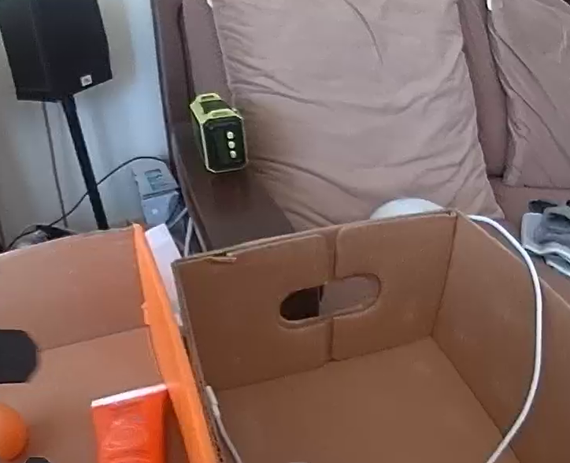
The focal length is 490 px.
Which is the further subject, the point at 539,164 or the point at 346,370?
the point at 539,164

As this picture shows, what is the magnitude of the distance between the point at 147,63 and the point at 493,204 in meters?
0.791

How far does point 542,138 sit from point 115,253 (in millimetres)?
1078

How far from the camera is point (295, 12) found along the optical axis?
84.3 cm

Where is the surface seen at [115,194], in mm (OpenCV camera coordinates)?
(-388, -94, 1088)

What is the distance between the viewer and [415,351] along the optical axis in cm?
46.0

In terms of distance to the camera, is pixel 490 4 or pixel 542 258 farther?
pixel 490 4

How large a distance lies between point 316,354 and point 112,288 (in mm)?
194

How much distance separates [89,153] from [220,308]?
800 millimetres

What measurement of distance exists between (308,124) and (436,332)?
1.519 ft

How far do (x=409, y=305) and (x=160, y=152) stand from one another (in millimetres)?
801

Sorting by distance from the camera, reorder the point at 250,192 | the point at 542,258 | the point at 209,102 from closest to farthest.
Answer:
the point at 250,192 → the point at 209,102 → the point at 542,258

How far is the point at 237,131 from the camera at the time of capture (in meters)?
0.672

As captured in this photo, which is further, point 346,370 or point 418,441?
point 346,370

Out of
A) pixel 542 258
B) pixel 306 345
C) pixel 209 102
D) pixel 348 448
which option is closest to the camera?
pixel 348 448

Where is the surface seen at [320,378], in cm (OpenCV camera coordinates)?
(3.5, 13.1, 42.9)

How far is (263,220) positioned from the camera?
0.579 meters

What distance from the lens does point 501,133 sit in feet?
3.541

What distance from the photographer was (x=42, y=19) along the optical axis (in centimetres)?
71.6

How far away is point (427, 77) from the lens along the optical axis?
0.915 m

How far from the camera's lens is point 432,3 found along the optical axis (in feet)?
3.112

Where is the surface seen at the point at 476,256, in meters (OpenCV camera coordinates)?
(0.167, 0.014, 0.401)

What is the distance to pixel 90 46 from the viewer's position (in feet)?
2.668
